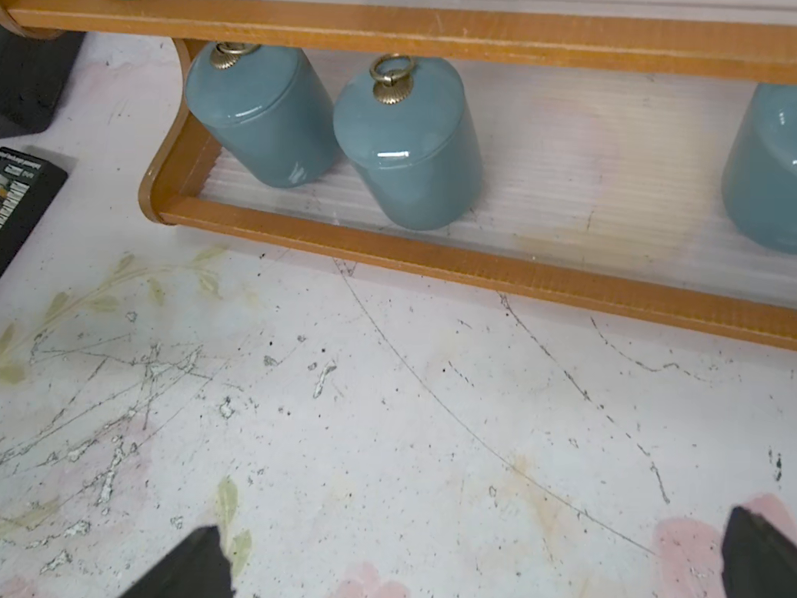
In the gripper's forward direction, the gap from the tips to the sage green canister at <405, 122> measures 20 cm.
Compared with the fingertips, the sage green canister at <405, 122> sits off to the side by 4 cm to the left.
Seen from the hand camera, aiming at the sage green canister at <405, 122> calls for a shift up.
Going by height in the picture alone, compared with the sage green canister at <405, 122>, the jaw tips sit lower.
